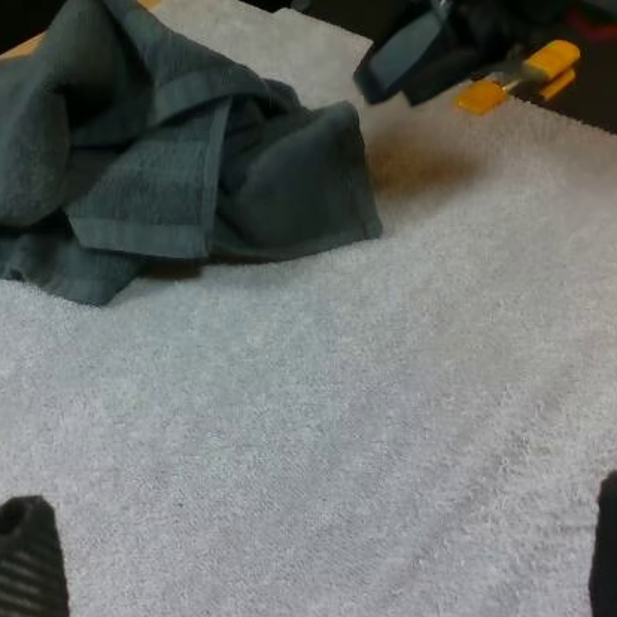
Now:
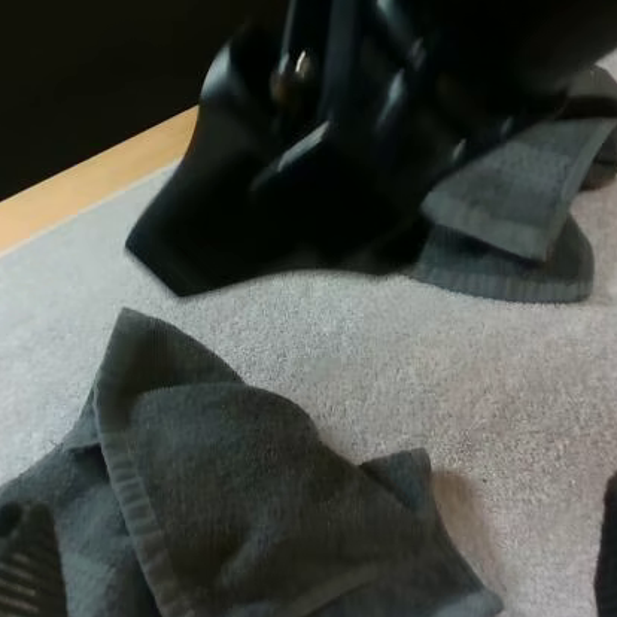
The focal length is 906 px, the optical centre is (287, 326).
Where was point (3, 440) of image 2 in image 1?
out of view
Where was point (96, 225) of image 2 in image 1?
out of view
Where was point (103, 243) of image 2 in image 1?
out of view
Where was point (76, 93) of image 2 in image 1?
out of view
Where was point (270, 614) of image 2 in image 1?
out of view
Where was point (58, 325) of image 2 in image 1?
out of view
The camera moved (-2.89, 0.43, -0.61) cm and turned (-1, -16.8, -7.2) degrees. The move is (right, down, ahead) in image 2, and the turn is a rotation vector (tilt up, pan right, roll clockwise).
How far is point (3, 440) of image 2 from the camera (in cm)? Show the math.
In image 1: out of view, so can't triangulate
Depth ≈ 50.2 cm
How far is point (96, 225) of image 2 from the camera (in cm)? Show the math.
In image 1: out of view, so can't triangulate
Depth ≈ 61.9 cm
